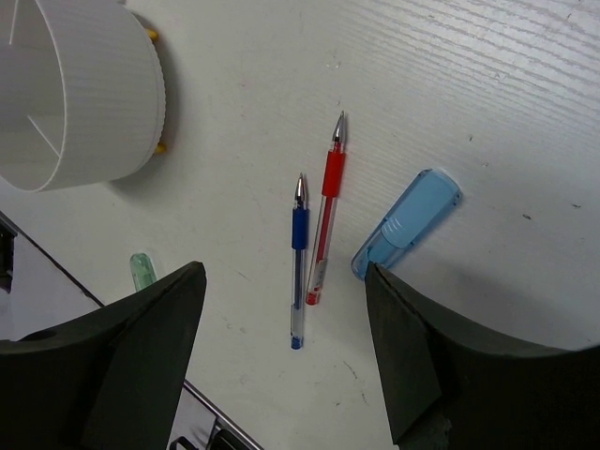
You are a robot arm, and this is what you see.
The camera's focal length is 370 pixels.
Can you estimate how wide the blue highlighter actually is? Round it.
approximately 1 inch

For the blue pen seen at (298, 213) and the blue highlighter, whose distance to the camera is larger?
the blue pen

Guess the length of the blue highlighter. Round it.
approximately 3 inches

